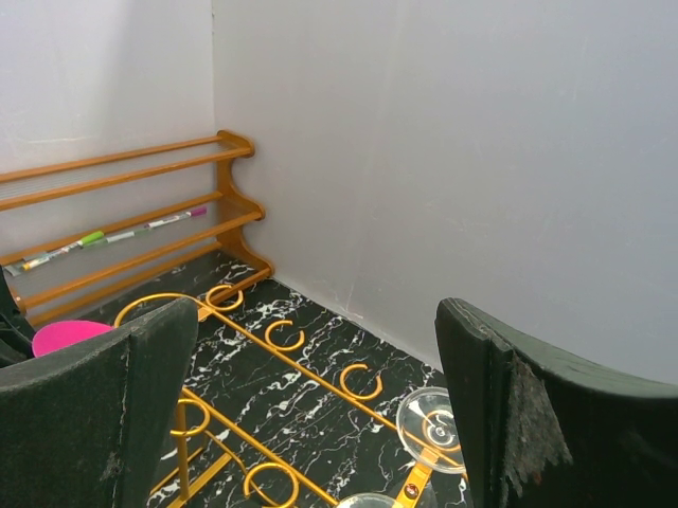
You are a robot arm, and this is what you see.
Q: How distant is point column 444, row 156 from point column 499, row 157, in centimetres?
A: 8.7
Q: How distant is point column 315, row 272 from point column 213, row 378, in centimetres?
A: 31.9
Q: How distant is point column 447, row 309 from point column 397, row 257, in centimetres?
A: 66.6
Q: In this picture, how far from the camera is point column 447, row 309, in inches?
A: 5.4
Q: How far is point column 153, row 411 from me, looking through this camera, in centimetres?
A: 11.0
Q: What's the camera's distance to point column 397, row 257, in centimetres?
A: 80.0
